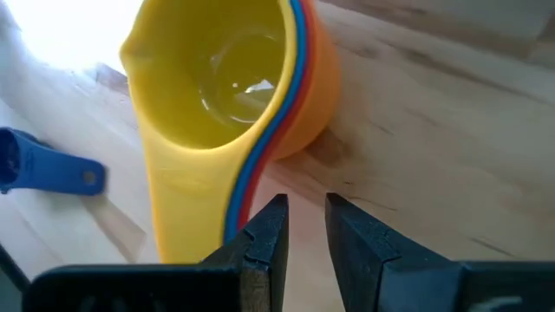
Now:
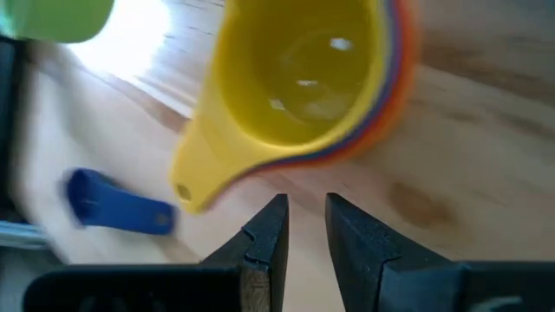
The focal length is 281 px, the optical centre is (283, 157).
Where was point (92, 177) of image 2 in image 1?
[19, 136]
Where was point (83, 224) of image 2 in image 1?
[7, 188]
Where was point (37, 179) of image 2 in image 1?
out of view
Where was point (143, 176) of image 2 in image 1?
[75, 136]
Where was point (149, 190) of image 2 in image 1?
[81, 150]
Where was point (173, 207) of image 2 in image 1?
[101, 164]
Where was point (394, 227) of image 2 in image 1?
[307, 168]
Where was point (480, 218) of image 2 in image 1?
[383, 152]
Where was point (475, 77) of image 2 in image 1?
[379, 14]
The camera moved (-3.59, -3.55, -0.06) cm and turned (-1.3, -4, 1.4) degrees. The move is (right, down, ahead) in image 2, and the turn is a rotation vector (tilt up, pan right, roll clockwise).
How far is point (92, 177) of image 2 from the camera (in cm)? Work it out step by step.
Same point in image 1: (19, 136)
Lens distortion: small
Corrected for the turn = (19, 136) rotated by (1.3, 4, -1.4) degrees = (53, 137)
Disparity in y = 137 - 177 = -40 px
Pixels from centre = 137 - 157 = -20 px
Depth = (focal length * move down - pixels from centre * move ahead) / disparity = (281 * (-3.55) - (-20) * (-0.06)) / (-40) = (-997.55 - 1.2) / (-40) = -998.75 / (-40) = 25.0 cm
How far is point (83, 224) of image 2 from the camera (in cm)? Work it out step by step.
Same point in image 1: (7, 188)
Lens distortion: small
Corrected for the turn = (7, 188) rotated by (1.3, 4, -1.4) degrees = (44, 186)
Disparity in x = 44 - 83 = -39 px
Pixels from centre = 44 - 283 = -239 px
Depth = (focal length * move right - pixels from centre * move ahead) / disparity = (281 * (-3.59) - (-239) * (-0.06)) / (-39) = (-1008.79 - 14.34) / (-39) = -1023.13 / (-39) = 26.2 cm
